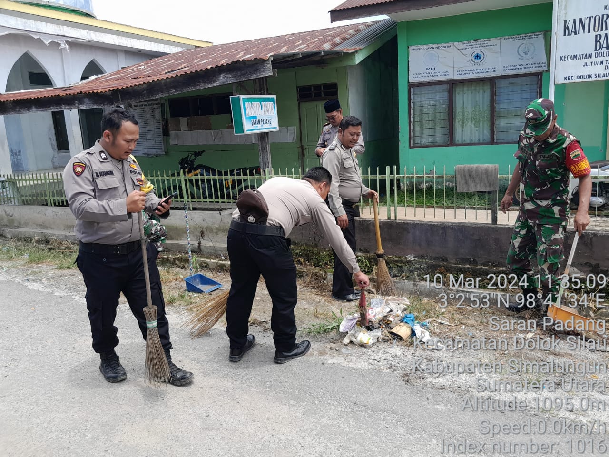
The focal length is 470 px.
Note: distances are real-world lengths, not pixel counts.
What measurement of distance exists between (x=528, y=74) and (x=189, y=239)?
6.48 meters

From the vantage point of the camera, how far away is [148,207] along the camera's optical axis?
3.37 m

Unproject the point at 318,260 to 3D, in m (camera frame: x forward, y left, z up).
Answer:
(6.04, -0.18, -0.41)

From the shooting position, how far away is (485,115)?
28.9 feet

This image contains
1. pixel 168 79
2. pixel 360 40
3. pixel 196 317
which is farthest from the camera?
pixel 360 40

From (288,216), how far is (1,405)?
240cm

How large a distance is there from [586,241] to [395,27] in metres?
6.58

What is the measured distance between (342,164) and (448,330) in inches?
74.6

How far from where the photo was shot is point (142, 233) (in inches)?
130

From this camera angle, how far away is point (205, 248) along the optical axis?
22.6 ft

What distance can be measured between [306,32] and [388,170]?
6.82 m

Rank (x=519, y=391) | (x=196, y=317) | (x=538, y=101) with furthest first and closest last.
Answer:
(x=196, y=317), (x=538, y=101), (x=519, y=391)

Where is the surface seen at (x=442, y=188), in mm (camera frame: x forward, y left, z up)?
(8602, -2534, 731)

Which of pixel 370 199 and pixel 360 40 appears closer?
pixel 370 199

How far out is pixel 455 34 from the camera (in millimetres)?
8531

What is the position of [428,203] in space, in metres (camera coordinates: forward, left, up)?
(7.07, -1.88, 0.38)

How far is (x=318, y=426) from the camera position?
2.84 m

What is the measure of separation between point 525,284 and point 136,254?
3348 mm

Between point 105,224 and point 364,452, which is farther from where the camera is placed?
point 105,224

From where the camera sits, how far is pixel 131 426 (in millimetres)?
2930

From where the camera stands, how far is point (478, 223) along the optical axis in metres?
5.22

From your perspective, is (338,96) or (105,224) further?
(338,96)

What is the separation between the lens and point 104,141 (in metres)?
3.15
